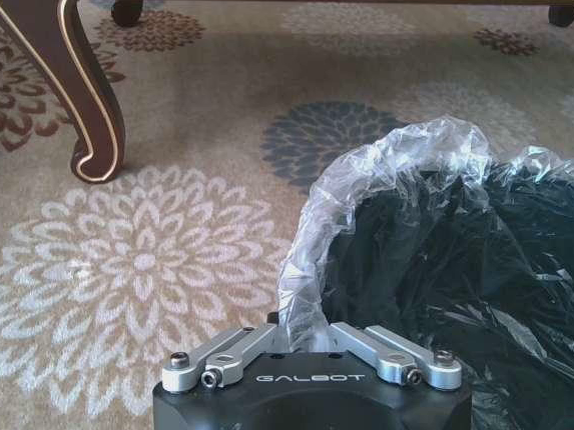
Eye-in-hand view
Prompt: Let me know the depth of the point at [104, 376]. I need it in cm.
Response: Maybe 46.9 cm.

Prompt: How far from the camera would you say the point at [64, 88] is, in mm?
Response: Roughly 575 mm.

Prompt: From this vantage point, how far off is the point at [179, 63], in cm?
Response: The camera is 104.1 cm from the point at [179, 63].

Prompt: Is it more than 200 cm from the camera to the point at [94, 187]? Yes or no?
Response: No.

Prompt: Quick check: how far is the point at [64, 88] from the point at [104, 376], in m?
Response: ~0.412 m

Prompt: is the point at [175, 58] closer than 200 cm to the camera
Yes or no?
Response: Yes.

